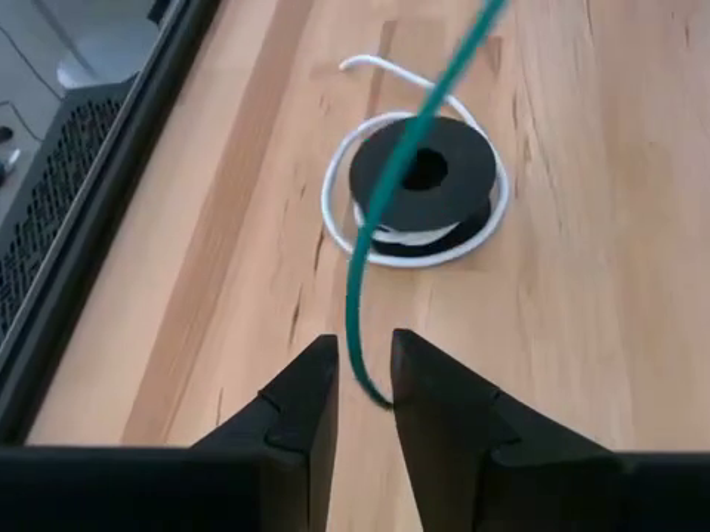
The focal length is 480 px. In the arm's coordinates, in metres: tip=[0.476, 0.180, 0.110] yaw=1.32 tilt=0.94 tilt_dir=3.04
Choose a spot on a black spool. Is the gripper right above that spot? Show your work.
Black spool: pixel (443, 192)
Spot straight below the gripper: (405, 454)
Gap right in the picture: about 0.028 m
Gap up in the picture: about 0.103 m
Picture right, in the arm's axes = (cos(yaw), sin(yaw)) = (cos(1.32), sin(1.32)) = (0.248, 0.969)
Picture up, in the arm's axes = (-sin(yaw), cos(yaw)) = (-0.969, 0.248)
Move = gap right * picture right + gap up * picture up = 0.028 * (0.248, 0.969) + 0.103 * (-0.969, 0.248) = (-0.093, 0.053) m
New position = tip + move = (0.476, 0.180) + (-0.093, 0.053) = (0.383, 0.233) m
Distance to move = sqrt((-0.093)^2 + 0.053^2) = 0.107 m
Lined up (within 0.02 m)? 0.107 >= 0.02, so no
